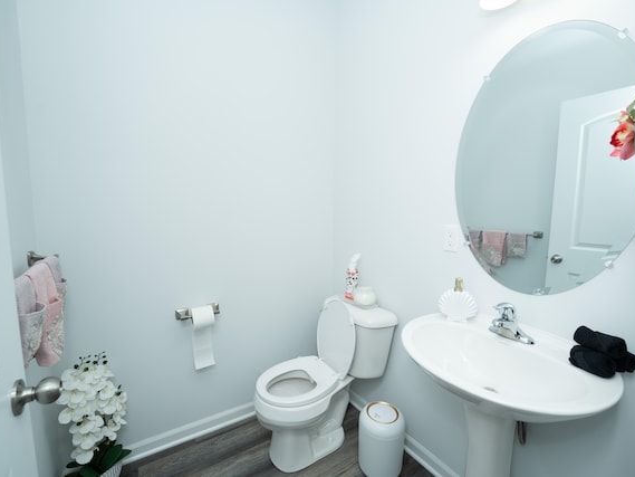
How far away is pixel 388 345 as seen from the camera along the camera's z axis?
156cm

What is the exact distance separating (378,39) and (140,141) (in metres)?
1.33

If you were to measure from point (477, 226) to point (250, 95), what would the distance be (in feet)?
4.42

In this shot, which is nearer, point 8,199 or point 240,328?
point 8,199

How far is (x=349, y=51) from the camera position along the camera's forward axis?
68.2 inches

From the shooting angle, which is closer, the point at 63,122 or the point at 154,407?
the point at 63,122

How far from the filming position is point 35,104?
3.85ft

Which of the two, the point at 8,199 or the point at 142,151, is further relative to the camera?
the point at 142,151

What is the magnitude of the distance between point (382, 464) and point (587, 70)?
1720mm

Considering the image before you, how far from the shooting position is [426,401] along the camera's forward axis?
1396 millimetres

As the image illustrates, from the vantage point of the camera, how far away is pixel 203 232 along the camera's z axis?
5.05ft

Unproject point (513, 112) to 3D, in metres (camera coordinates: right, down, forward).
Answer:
(0.76, -0.48, 1.07)

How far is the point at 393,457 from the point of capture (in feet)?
4.26

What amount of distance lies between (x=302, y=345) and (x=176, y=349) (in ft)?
2.56

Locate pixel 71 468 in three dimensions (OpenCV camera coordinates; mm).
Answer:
(-1086, 1019, 1296)

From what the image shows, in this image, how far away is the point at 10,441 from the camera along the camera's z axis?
0.52 meters

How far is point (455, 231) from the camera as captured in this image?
48.5 inches

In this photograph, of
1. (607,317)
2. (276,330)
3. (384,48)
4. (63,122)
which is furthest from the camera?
(276,330)

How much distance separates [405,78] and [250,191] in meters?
1.01

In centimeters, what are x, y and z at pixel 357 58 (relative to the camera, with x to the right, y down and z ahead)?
(24, -107, 168)

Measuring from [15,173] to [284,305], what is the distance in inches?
52.9

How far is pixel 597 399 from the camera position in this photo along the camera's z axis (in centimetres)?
69

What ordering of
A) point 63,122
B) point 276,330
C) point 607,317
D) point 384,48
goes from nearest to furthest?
point 607,317, point 63,122, point 384,48, point 276,330
